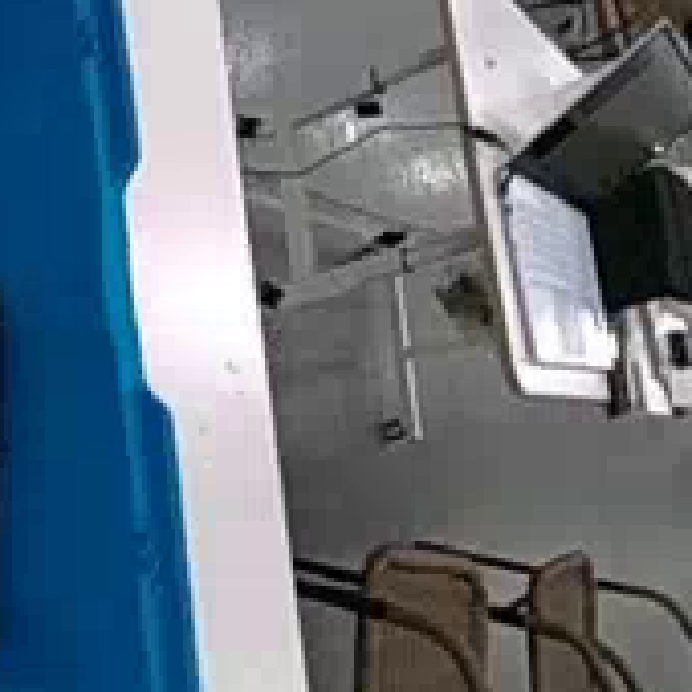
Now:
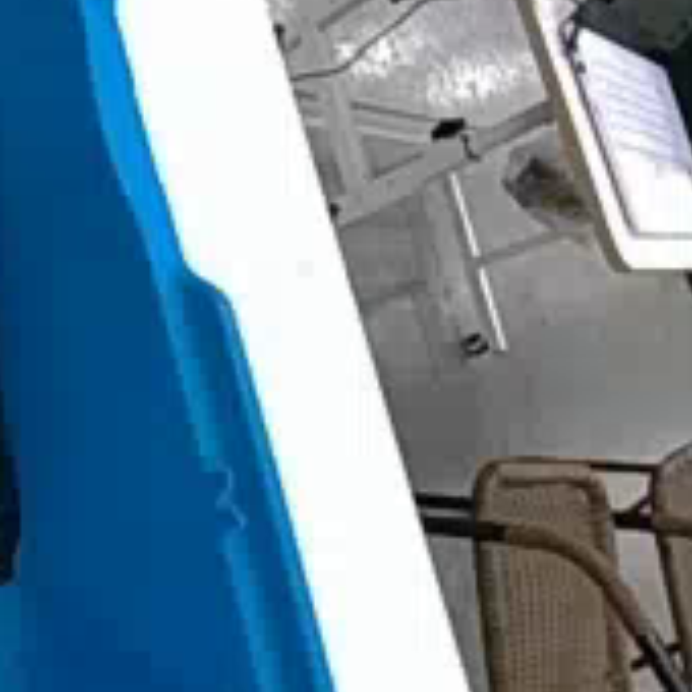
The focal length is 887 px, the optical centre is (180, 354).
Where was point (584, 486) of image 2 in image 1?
[465, 578]
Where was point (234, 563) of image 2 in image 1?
[145, 596]
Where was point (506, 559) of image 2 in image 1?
[385, 636]
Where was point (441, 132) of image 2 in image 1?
[384, 240]
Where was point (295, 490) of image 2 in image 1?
[198, 549]
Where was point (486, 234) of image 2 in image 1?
[418, 329]
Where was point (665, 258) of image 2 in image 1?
[559, 386]
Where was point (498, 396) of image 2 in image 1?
[408, 481]
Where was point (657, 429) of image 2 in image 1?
[551, 533]
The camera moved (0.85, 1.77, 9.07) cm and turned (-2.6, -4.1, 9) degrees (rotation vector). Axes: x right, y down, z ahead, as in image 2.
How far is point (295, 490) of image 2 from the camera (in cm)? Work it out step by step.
Match in image 1: (198, 549)
Lens distortion: small
Corrected for the turn = (198, 549) rotated by (2.6, 4.1, -9) degrees = (288, 498)
Disparity in y = 498 - 490 = 8 px, too small to triangulate
Estimated depth ≈ 33.5 cm
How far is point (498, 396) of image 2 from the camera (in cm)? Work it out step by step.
Match in image 1: (408, 481)
Lens distortion: small
Corrected for the turn = (408, 481) rotated by (2.6, 4.1, -9) degrees = (490, 400)
Disparity in x = 490 - 498 = -8 px, too small to triangulate
Estimated depth ≈ 222.2 cm
